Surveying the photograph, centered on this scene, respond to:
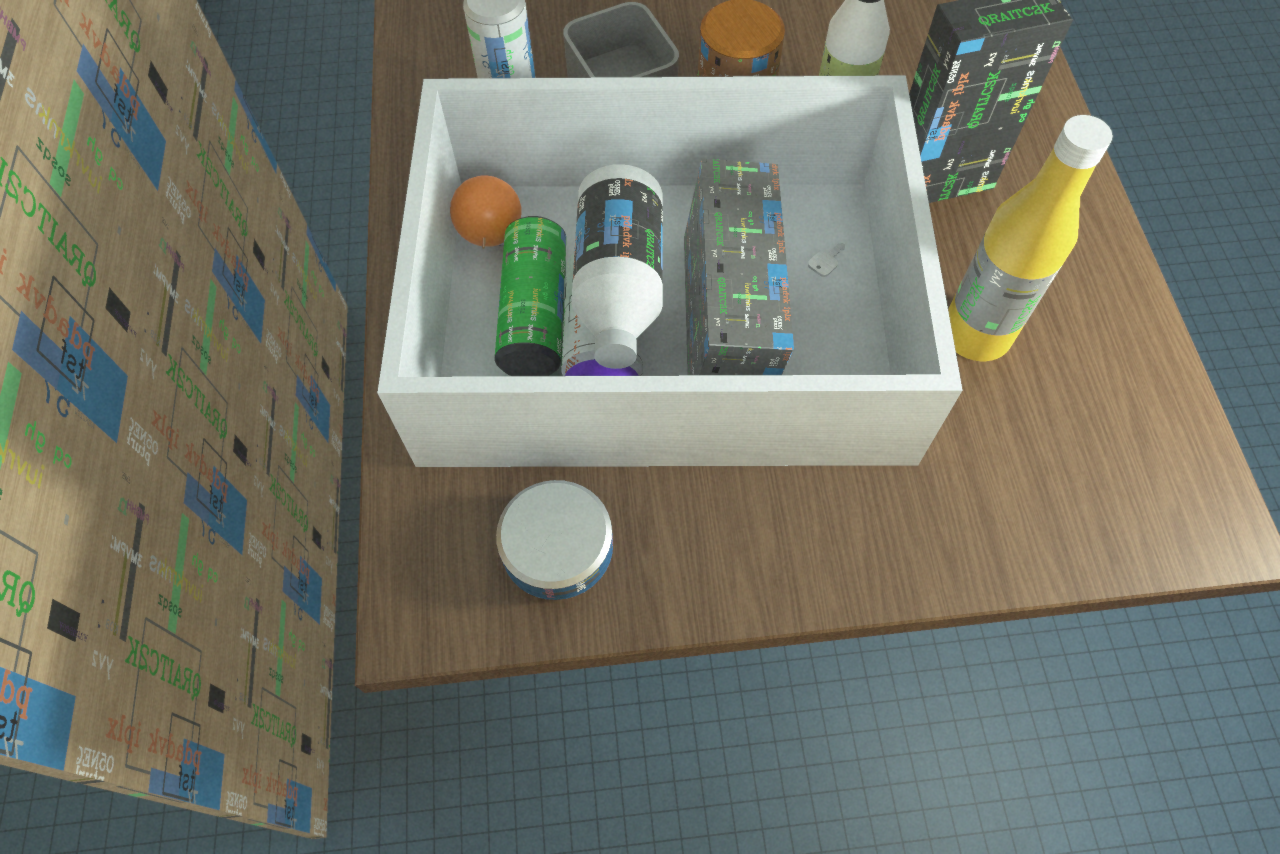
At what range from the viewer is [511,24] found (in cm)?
80.9

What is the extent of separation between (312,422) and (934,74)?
114.7cm

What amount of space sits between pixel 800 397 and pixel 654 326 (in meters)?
0.197

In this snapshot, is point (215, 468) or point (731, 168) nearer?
point (731, 168)

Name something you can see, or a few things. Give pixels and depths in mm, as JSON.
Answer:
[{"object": "key", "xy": [825, 261], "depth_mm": 839}]

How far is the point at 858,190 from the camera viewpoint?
2.886ft

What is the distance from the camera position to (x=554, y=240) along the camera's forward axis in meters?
0.793

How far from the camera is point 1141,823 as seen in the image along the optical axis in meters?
1.415

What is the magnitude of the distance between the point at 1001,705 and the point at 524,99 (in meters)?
1.205

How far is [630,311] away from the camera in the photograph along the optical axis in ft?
2.209

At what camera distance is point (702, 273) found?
0.725 meters

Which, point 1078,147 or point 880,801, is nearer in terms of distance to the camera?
point 1078,147

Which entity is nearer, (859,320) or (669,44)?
(859,320)

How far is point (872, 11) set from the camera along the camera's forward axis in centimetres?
78.6

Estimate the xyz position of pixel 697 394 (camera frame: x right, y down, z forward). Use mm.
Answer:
(40, -22, 651)

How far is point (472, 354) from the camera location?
801 mm

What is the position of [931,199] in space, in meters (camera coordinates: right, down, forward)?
(0.268, -0.209, 0.871)

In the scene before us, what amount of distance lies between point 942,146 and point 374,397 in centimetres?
52.4
